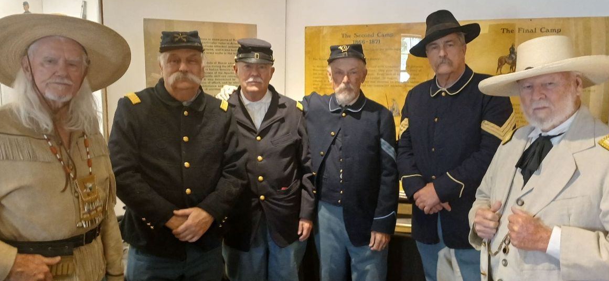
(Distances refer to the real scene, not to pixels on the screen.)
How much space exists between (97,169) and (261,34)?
2.48m

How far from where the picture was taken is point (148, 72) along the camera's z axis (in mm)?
3456

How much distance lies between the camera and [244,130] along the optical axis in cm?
230

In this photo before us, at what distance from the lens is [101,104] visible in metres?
3.39

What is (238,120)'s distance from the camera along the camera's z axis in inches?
90.6

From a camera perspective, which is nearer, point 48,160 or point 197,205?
point 48,160

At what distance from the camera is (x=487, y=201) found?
70.5 inches

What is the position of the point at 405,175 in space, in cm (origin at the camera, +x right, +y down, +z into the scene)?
(61, 21, 224)

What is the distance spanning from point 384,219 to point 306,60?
2.00 meters

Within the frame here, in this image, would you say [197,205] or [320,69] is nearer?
[197,205]

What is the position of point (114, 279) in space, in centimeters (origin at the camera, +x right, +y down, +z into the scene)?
(-88, 64, 173)

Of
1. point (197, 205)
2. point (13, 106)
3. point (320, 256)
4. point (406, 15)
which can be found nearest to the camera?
point (13, 106)

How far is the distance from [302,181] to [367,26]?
6.03 feet

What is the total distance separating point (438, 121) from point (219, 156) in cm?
127

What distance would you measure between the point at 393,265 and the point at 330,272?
766 millimetres

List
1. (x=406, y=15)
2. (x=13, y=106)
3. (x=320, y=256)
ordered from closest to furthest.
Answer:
(x=13, y=106) → (x=320, y=256) → (x=406, y=15)

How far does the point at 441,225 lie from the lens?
7.08ft

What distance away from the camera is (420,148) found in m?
2.24

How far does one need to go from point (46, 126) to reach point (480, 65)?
310 centimetres

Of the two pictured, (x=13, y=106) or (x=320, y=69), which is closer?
(x=13, y=106)

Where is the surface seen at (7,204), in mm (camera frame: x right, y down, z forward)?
(-1060, 228, 1336)

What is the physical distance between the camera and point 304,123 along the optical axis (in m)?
2.44

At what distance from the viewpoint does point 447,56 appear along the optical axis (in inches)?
84.1
